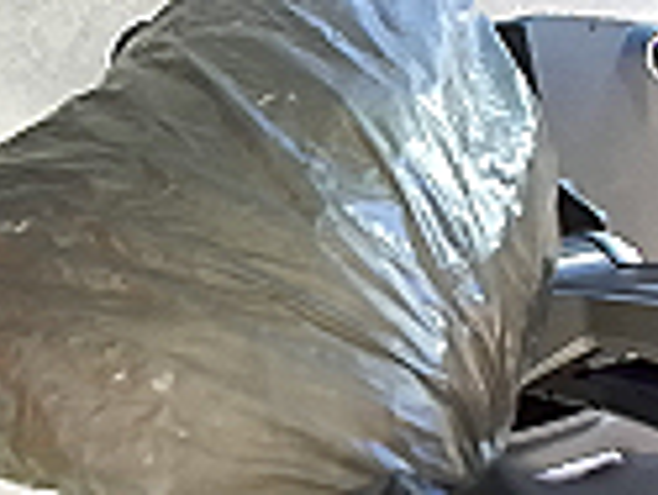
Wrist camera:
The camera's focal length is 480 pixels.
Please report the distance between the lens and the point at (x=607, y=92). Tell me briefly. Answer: Its depth is about 19.8 inches.
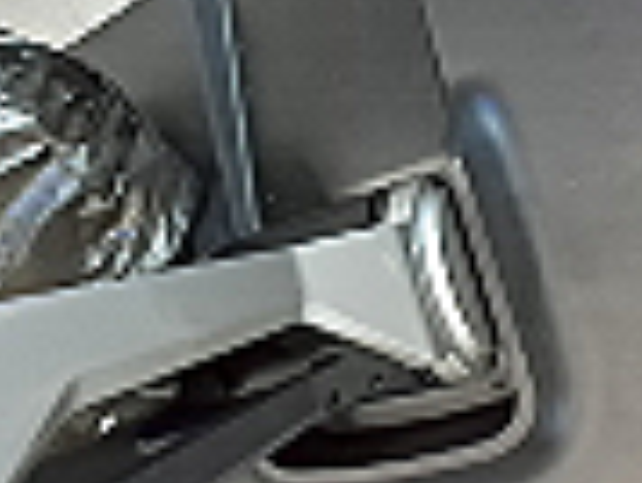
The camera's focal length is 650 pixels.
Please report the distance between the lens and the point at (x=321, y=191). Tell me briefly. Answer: Its depth is about 19.0 inches.
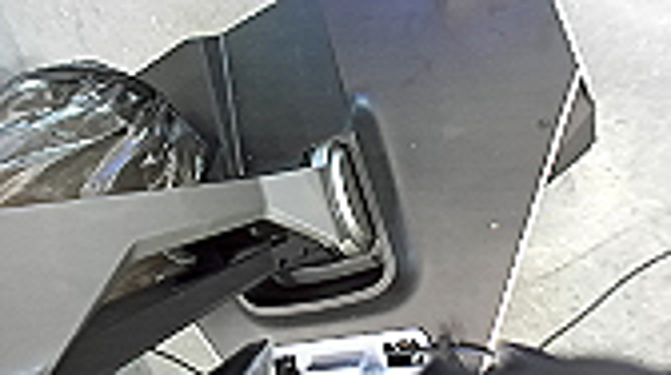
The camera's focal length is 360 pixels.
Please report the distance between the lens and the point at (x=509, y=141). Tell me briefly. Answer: Its depth is about 14.0 inches.
